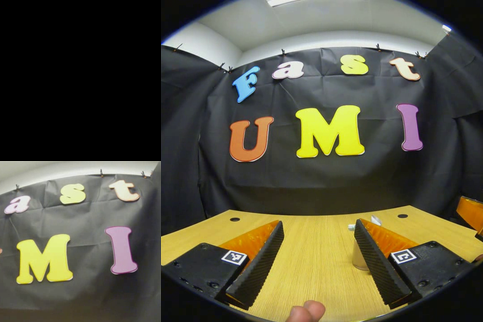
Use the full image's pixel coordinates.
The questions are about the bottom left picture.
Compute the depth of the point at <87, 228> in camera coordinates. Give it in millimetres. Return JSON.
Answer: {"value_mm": 823}
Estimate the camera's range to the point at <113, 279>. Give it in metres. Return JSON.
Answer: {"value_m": 0.638}
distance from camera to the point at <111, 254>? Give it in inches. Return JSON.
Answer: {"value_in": 27.3}
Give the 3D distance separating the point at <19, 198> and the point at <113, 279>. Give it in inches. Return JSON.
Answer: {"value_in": 42.2}
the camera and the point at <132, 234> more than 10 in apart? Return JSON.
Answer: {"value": true}
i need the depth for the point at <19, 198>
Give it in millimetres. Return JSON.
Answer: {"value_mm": 1064}
